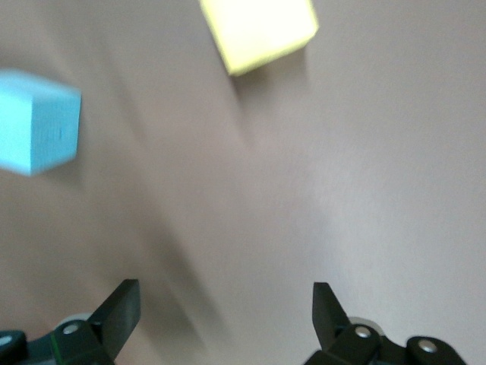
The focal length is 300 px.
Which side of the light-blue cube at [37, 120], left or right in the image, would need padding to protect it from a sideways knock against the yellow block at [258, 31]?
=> right
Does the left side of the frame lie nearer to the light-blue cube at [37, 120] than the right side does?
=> yes
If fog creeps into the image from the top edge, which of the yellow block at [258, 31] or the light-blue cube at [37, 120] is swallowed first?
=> the yellow block
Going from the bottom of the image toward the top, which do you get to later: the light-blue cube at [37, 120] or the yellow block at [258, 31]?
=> the yellow block
